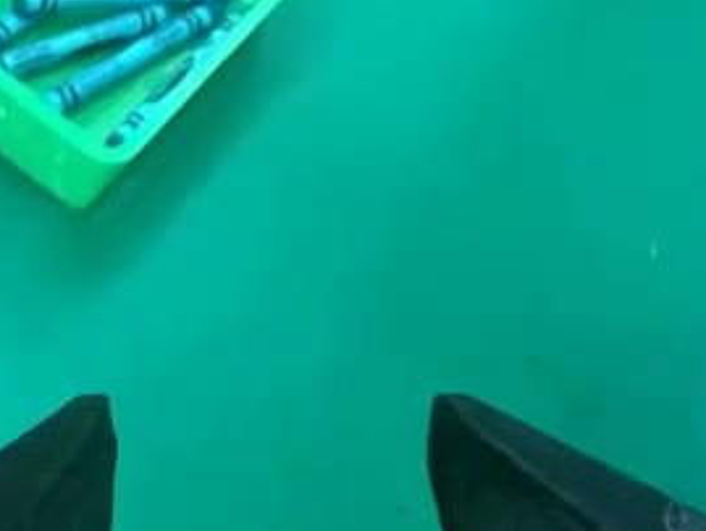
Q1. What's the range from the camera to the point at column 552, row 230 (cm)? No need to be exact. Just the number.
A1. 36

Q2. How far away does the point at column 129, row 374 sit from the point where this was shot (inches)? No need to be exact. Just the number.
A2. 10

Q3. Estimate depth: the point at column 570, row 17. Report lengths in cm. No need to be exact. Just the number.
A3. 43

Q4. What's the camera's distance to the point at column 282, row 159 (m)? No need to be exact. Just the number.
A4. 0.32

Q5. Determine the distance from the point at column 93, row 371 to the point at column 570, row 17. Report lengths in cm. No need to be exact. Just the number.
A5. 30

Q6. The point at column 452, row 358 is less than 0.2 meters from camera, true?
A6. no

